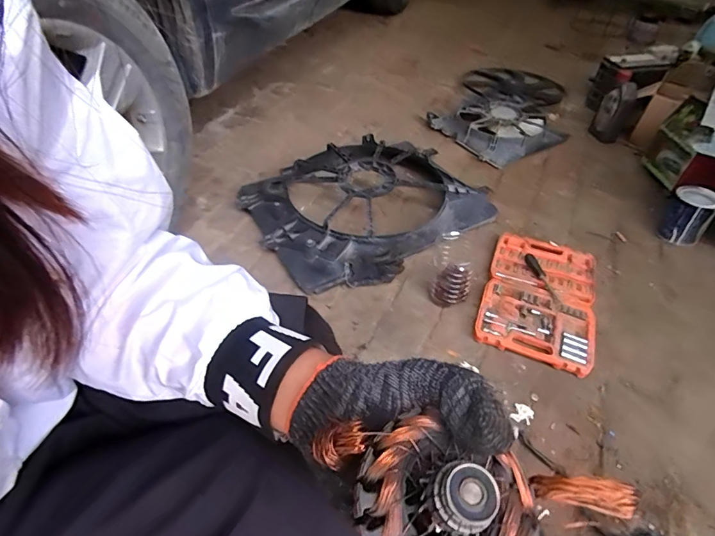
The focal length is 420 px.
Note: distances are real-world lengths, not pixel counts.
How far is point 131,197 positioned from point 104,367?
12.7 cm

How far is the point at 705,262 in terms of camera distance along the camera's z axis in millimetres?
1101

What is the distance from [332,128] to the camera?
167.0 centimetres

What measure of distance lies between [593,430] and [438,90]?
4.920ft

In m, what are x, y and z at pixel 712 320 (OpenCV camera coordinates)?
(0.837, 0.125, 0.990)

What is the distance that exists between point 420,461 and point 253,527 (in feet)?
0.56

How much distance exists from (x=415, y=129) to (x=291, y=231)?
82.2 cm

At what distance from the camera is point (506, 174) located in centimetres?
142.4

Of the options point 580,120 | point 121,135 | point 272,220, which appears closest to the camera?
point 121,135

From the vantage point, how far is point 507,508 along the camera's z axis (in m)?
0.18

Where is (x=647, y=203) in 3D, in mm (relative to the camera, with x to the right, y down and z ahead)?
(885, -197, 1282)

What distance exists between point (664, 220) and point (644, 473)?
2.472 ft

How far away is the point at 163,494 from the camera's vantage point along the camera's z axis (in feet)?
1.00

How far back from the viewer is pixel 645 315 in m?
1.01

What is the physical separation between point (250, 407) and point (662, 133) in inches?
63.17

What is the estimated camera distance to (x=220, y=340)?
0.29 m

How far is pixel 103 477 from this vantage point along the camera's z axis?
1.076ft

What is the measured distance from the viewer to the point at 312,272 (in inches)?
42.28

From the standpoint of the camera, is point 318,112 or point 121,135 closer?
point 121,135

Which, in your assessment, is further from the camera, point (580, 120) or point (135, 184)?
point (580, 120)

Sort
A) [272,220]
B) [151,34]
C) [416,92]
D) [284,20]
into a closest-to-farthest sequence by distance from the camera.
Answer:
[151,34] < [272,220] < [284,20] < [416,92]

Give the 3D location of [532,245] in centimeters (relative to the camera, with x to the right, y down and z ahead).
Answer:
(47.4, -6.2, 113.9)

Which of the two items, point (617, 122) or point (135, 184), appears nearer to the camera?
point (135, 184)
